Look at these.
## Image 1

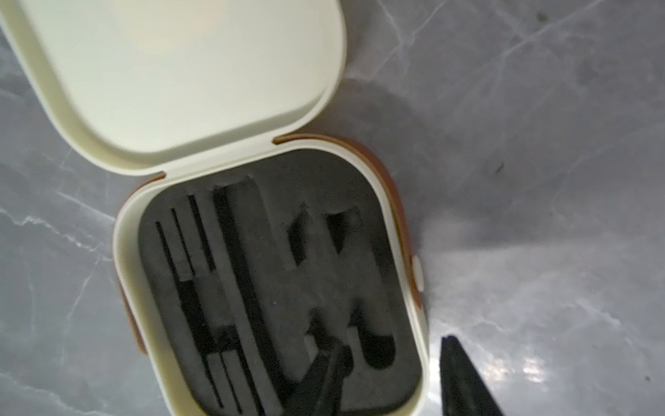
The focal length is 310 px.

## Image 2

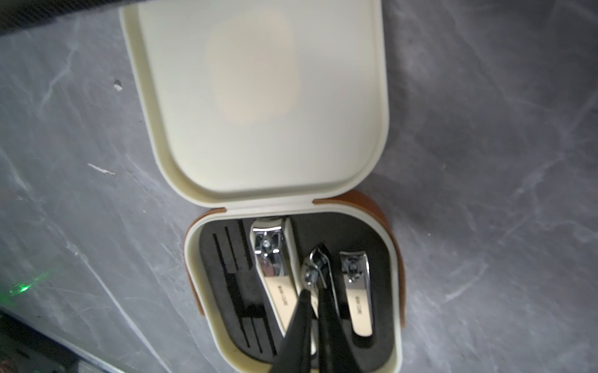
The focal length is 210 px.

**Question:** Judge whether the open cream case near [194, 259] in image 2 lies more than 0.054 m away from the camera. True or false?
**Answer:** true

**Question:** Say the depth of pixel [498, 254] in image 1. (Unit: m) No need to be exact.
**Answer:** ~0.11 m

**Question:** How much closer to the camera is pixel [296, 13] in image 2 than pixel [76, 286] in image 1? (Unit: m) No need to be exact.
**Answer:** 0.08 m

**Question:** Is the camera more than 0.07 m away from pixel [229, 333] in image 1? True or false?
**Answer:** true

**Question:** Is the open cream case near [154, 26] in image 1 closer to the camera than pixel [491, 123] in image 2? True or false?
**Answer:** false

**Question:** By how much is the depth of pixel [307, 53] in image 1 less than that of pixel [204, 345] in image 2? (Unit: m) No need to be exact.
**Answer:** 0.05 m

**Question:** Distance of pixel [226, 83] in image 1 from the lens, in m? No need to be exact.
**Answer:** ~0.11 m

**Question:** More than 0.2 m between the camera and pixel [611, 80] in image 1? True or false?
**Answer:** false

